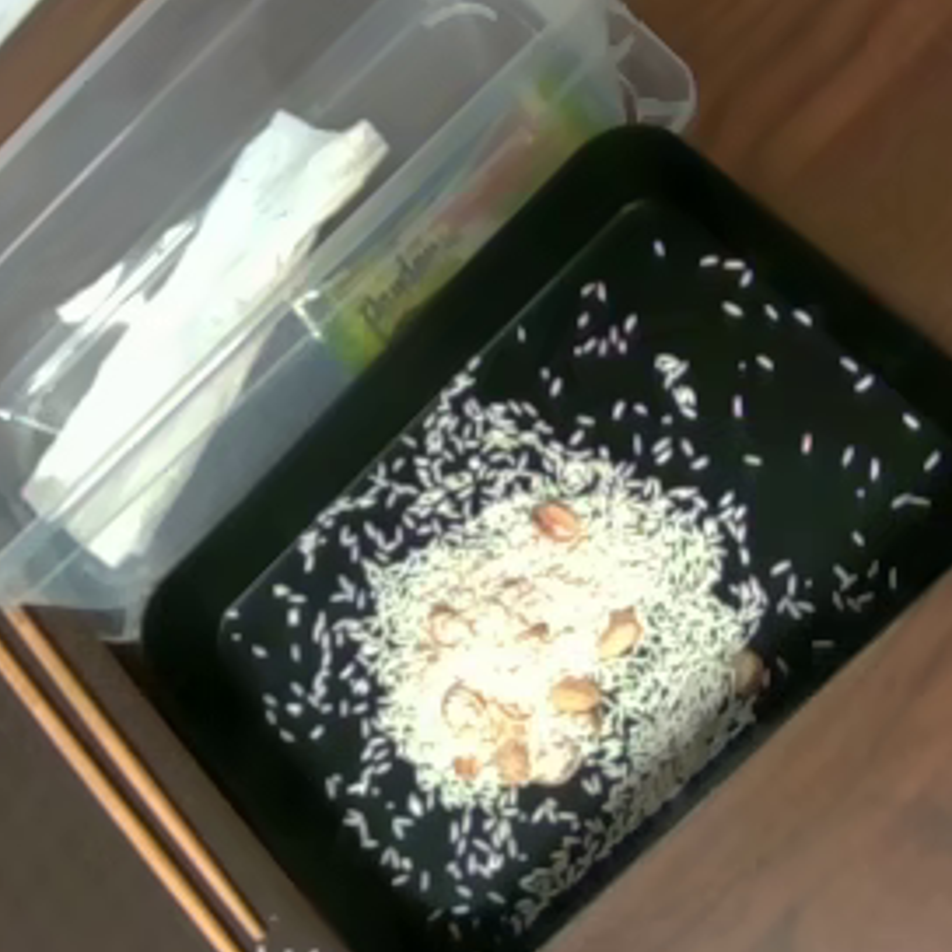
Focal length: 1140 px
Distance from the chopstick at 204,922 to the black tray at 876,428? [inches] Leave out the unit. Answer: 12.0
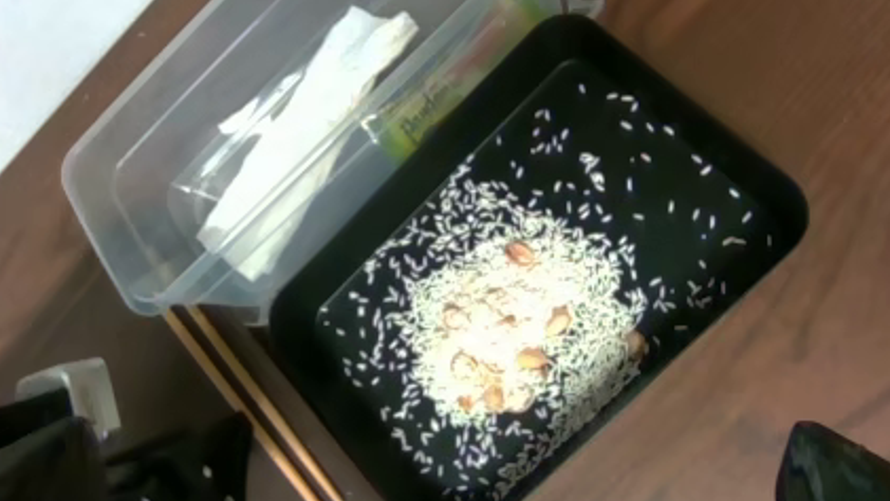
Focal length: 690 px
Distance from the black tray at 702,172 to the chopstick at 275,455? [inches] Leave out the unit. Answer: 12.5
